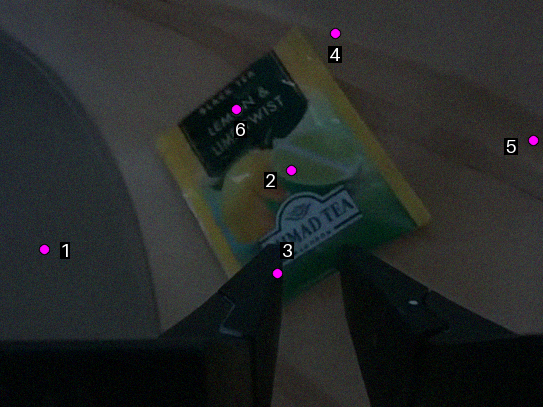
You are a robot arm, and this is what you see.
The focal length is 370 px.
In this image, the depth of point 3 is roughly 87 mm.
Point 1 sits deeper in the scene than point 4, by 37 mm.
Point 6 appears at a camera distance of 134 mm.
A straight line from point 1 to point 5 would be 192 mm long.
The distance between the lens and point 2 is 124 mm.
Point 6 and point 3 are 71 mm apart.
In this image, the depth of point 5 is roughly 103 mm.
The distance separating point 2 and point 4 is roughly 52 mm.
